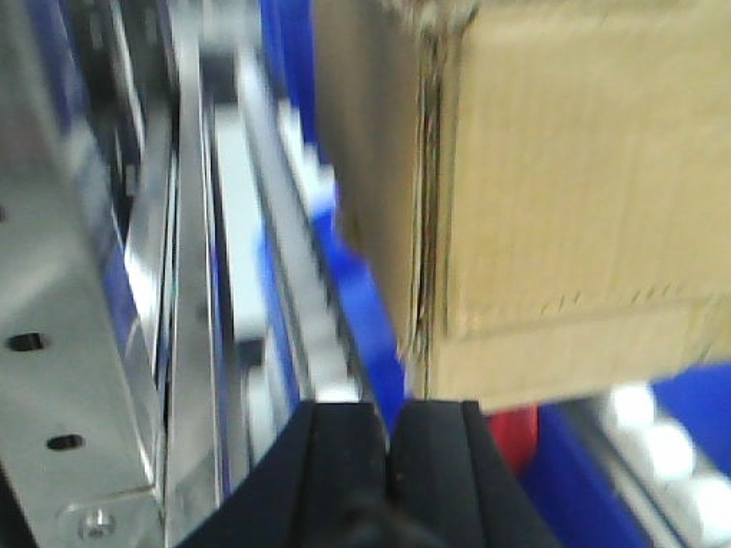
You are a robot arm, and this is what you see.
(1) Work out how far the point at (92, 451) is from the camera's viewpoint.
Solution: 257 mm
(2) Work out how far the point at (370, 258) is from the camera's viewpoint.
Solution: 377 mm
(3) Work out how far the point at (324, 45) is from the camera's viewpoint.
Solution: 451 mm
